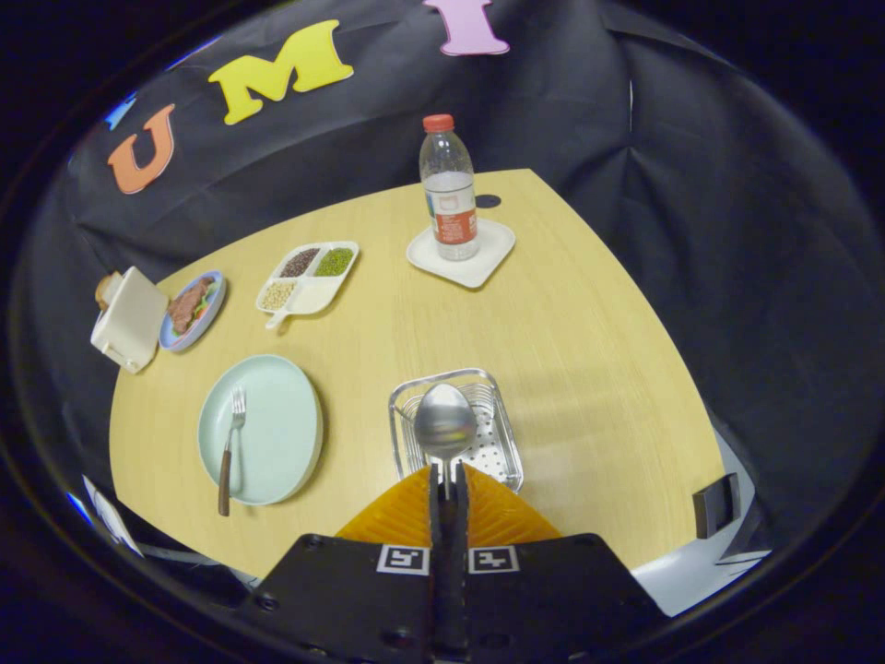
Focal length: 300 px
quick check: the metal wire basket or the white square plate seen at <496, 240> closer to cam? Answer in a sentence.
Comparing the metal wire basket with the white square plate seen at <496, 240>, the nearer to the camera is the metal wire basket.

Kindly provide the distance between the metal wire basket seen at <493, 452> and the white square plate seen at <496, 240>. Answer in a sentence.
The metal wire basket seen at <493, 452> and the white square plate seen at <496, 240> sit about 13.2 inches from each other.

